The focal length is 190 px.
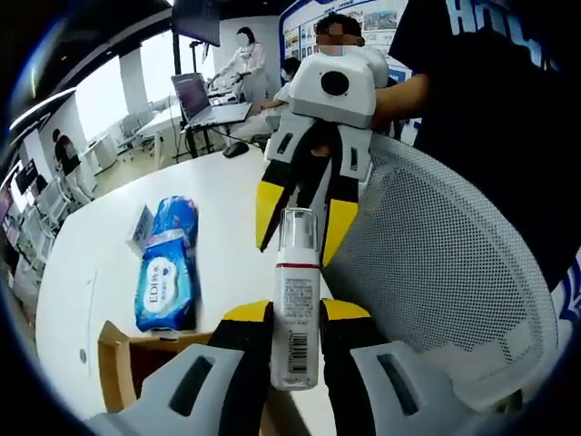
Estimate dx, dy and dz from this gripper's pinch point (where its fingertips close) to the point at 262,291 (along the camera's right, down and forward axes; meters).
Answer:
(-0.054, 0.071, 0.169)

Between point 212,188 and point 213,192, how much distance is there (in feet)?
0.065

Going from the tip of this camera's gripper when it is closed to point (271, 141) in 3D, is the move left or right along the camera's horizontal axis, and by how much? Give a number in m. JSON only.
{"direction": "left", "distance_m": 0.020}

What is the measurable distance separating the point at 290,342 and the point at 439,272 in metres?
0.196

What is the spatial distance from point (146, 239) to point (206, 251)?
170 millimetres

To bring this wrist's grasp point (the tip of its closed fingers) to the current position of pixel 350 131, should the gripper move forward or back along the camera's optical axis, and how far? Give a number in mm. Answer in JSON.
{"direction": "forward", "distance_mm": 34}

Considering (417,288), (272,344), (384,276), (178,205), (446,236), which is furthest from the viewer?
(178,205)

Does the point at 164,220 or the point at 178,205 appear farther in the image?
the point at 178,205

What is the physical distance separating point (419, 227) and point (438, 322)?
126mm

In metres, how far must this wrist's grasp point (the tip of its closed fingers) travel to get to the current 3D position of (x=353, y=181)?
0.091

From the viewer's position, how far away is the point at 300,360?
0.085 m

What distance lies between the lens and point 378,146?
238 millimetres

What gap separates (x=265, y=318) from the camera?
0.087 meters

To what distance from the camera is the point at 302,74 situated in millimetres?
124

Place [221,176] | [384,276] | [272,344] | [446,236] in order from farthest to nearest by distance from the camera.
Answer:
[221,176]
[384,276]
[446,236]
[272,344]

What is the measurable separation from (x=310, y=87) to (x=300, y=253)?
129 millimetres

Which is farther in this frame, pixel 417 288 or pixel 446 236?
pixel 417 288

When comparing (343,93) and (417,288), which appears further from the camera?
(417,288)

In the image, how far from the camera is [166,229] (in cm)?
32.3

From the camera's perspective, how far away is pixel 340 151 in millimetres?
155

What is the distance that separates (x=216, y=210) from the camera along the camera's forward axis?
434 millimetres

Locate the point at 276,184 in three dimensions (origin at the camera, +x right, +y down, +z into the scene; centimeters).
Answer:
(-1.5, -2.3, 13.8)

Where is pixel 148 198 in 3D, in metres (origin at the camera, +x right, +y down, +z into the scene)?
(-0.483, -0.059, 0.481)

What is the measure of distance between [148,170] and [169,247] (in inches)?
115.34

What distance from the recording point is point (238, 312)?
0.088 meters

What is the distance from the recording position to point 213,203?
0.450 metres

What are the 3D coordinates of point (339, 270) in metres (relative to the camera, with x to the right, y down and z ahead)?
(0.071, 0.090, 0.309)
